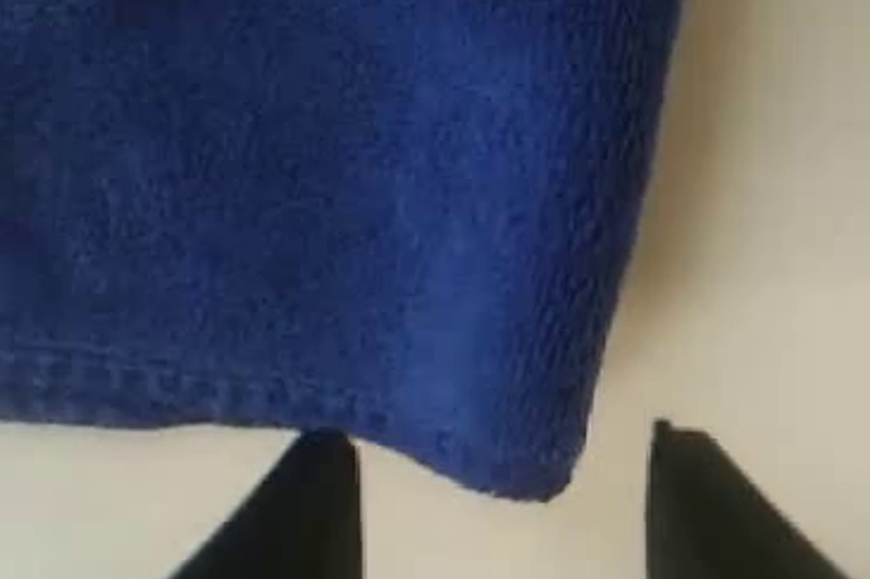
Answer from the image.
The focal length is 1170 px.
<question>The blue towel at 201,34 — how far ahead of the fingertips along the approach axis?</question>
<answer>3.9 cm ahead.</answer>
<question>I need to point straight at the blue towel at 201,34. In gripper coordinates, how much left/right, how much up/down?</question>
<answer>To center the blue towel at 201,34 on the tool axis, the gripper moves 3.6 cm left and 4.1 cm up.</answer>
